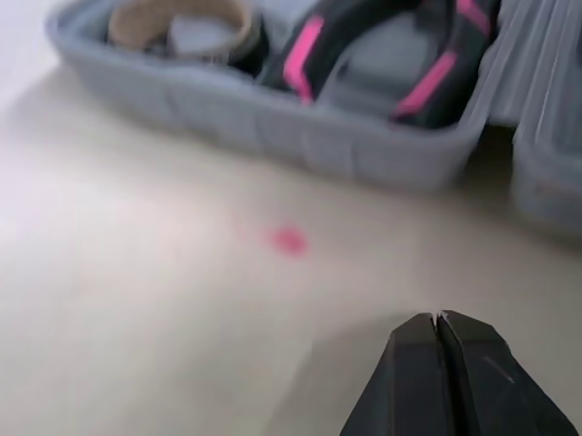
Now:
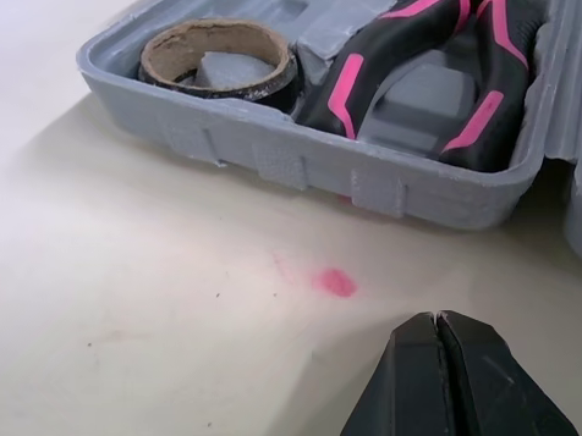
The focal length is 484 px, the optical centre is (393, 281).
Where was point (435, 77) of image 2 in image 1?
[400, 40]
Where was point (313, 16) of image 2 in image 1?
out of view
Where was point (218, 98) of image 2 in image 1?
[181, 65]
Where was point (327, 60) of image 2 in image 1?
[289, 24]
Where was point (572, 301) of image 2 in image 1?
[513, 257]
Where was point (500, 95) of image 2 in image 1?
[452, 59]
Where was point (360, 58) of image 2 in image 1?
[320, 22]
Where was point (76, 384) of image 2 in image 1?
[43, 330]
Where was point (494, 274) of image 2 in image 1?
[440, 232]
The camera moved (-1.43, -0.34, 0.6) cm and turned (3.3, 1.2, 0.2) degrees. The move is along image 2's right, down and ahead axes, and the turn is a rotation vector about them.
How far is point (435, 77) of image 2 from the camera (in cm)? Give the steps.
Same point in image 1: (400, 40)
Lens distortion: small
Corrected for the turn = (400, 40) rotated by (-3.3, -1.2, -0.2) degrees = (389, 74)
Disparity in x = 389 - 435 = -46 px
Pixels from centre = 389 - 393 = -4 px
Depth = (focal length × move right - pixels from centre × move ahead) / disparity = (484 × (-1.43) - (-4) × 0.6) / (-46) = (-692.12 - (-2.4)) / (-46) = -689.72 / (-46) = 15.0 cm
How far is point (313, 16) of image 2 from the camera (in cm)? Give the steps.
Same point in image 1: out of view, so can't triangulate
Depth by eye ≈ 16.2 cm
